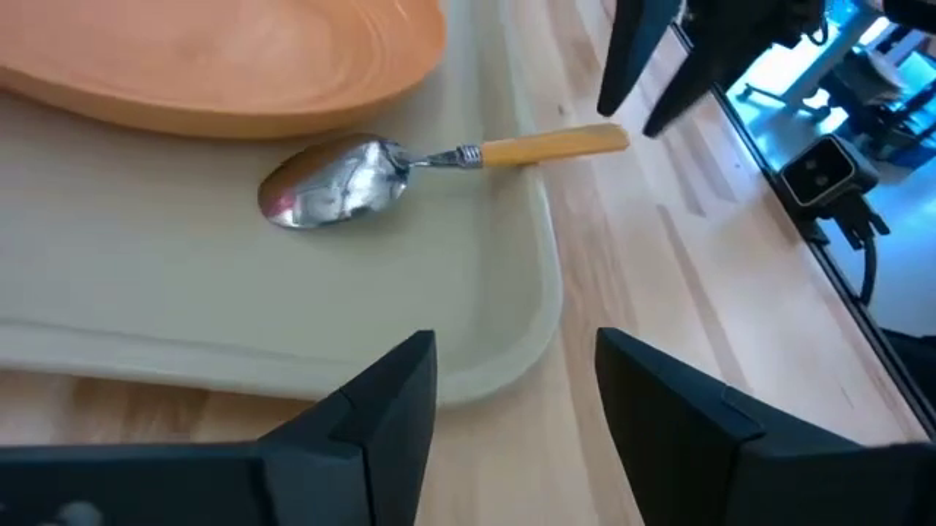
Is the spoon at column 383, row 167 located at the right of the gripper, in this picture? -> No.
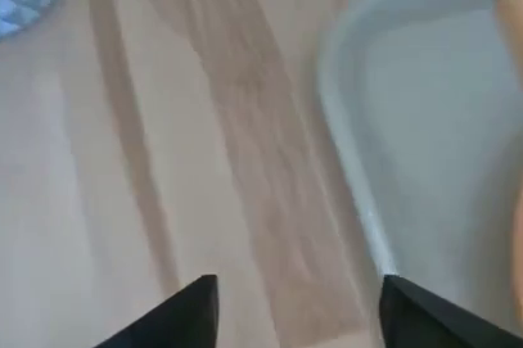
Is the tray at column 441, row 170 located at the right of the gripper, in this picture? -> Yes.
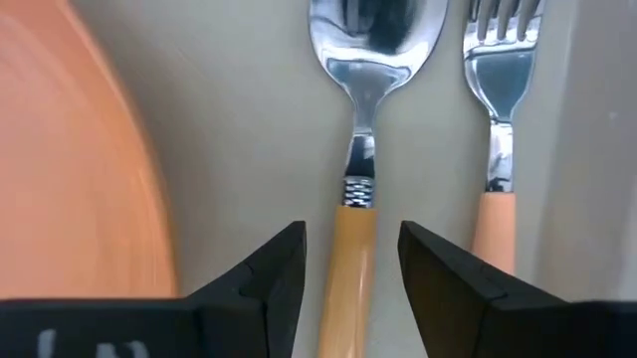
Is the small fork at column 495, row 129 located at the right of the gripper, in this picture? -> Yes.
